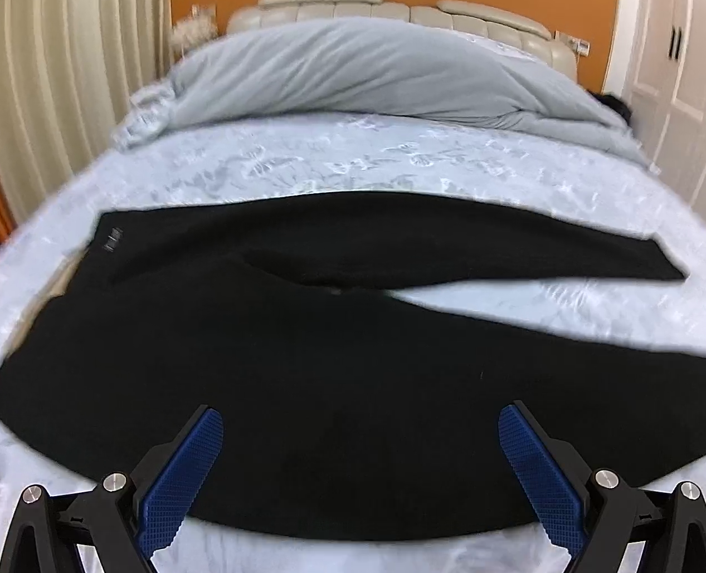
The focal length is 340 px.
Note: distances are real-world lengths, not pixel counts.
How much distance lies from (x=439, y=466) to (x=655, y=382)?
246mm

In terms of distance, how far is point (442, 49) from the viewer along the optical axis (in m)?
0.70

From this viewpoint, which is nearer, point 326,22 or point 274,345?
point 274,345

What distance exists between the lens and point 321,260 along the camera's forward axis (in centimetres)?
32.2

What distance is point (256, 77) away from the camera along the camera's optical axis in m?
0.71

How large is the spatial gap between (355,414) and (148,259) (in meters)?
0.27

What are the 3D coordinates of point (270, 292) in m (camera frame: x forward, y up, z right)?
(0.275, -0.004, -0.067)

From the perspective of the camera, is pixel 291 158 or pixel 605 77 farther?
pixel 605 77

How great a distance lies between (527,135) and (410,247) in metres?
0.80

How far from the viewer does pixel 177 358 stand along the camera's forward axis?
238mm

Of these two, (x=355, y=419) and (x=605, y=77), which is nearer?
(x=355, y=419)

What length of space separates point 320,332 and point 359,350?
0.108 feet

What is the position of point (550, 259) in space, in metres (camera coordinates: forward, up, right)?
(0.366, 0.036, 0.236)

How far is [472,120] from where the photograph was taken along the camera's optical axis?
81.8 centimetres

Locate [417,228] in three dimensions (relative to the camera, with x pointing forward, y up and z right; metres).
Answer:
(0.377, 0.066, 0.071)

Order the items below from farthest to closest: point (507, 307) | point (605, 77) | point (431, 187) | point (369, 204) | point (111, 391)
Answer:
point (605, 77)
point (431, 187)
point (369, 204)
point (507, 307)
point (111, 391)

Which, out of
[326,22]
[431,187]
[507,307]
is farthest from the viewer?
[326,22]

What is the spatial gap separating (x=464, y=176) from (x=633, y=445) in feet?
1.58

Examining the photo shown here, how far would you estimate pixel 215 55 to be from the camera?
2.313ft

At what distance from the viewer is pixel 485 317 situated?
12.05 inches

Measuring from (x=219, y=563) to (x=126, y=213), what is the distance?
450 millimetres

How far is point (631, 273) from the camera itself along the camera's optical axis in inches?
14.58

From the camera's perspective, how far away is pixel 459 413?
0.725 ft
